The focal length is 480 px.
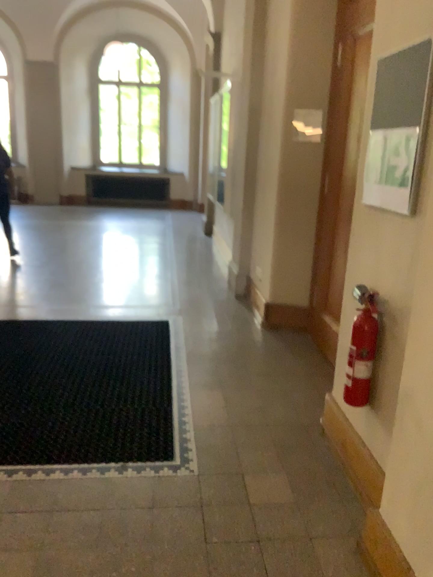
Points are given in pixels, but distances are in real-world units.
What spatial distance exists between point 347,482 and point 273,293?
2.03 metres

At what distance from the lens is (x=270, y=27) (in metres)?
4.01

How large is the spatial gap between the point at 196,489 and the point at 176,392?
0.87 meters

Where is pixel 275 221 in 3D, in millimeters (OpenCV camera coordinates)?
(477, -491, 3881)

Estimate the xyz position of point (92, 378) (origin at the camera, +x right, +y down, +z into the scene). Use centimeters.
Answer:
(-77, 60, 303)

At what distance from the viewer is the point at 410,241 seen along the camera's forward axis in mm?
1700

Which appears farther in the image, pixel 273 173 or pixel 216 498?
pixel 273 173

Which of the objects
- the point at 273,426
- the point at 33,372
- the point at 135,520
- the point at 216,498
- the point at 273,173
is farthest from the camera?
the point at 273,173

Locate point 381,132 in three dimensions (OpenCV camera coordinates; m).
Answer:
(0.67, -0.60, 1.96)

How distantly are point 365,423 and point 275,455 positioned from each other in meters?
0.50

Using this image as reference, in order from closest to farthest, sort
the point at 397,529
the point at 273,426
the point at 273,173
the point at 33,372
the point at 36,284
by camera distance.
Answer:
the point at 397,529, the point at 273,426, the point at 33,372, the point at 273,173, the point at 36,284

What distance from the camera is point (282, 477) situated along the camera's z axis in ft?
7.15

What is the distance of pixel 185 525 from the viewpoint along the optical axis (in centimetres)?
188

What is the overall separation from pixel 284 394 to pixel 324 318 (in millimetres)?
879

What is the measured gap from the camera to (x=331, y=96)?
141 inches

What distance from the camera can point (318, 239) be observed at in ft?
12.4

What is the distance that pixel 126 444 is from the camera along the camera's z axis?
7.79 ft

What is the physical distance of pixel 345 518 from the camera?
195 cm

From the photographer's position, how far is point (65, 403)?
8.95ft

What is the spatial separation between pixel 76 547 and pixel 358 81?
227cm

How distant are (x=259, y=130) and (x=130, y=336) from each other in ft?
7.21

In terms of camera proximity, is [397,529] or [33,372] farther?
[33,372]

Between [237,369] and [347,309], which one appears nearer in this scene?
[347,309]
